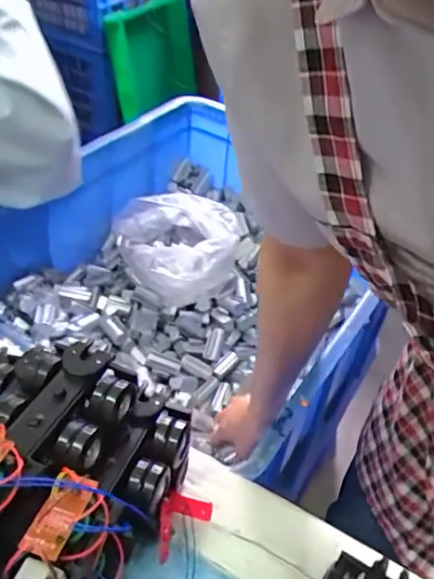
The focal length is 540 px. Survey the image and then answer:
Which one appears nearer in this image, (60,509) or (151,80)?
(60,509)

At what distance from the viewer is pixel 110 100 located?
5.618ft

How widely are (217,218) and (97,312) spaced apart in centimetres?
22.6

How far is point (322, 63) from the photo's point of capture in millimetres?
238

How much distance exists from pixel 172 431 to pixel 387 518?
0.310 metres

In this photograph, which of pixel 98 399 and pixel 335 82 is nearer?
pixel 335 82

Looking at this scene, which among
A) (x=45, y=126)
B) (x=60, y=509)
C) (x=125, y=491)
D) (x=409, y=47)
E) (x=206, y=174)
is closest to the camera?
(x=409, y=47)

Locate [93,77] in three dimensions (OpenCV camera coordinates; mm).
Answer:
(-373, -638, 1640)

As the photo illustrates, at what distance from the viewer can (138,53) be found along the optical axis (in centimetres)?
171.8

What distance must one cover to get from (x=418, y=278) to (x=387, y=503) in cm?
38.4

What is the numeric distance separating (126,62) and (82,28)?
0.526 ft

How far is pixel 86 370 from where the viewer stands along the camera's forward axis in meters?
0.357

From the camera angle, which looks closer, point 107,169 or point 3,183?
point 3,183

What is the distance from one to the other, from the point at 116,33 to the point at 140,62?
112 mm

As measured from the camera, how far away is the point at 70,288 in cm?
83.0

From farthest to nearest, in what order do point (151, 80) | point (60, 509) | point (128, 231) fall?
point (151, 80) → point (128, 231) → point (60, 509)

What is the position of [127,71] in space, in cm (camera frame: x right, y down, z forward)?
(-28.7, -70.2, 174.6)

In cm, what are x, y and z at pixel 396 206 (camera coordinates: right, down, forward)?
(7.7, -3.6, 23.1)

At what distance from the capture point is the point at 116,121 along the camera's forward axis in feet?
5.637

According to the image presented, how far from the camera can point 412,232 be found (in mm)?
230

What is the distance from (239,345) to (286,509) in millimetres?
435

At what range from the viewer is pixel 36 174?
554 millimetres

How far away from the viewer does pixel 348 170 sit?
24.7 cm
